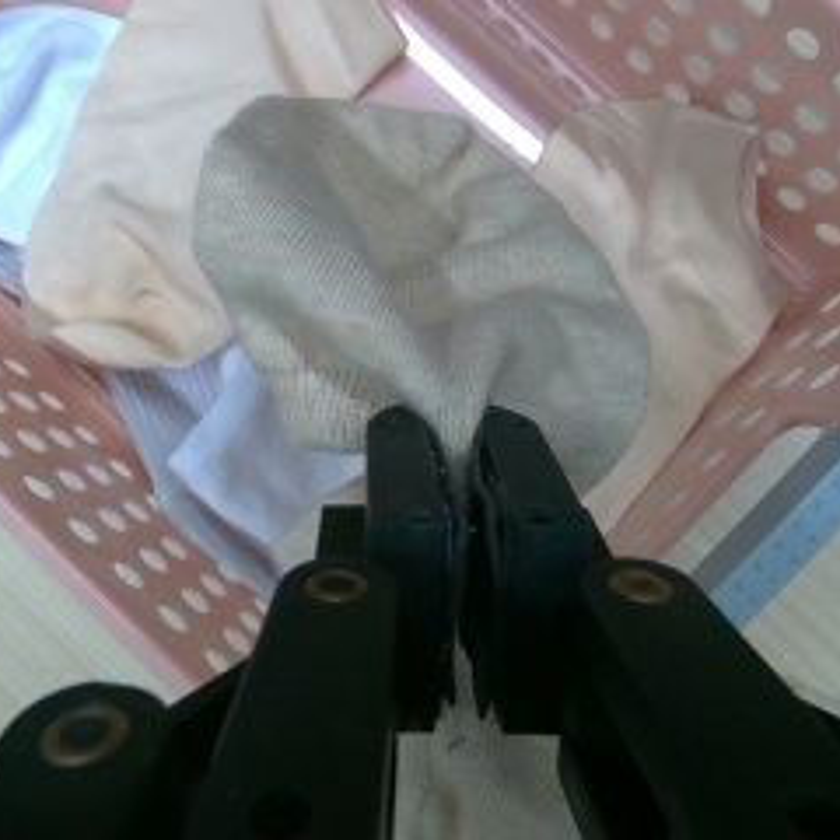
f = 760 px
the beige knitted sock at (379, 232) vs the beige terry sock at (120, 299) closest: the beige knitted sock
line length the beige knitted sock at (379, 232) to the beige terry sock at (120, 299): 12.2 centimeters
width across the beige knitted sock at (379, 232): 8.3 centimeters
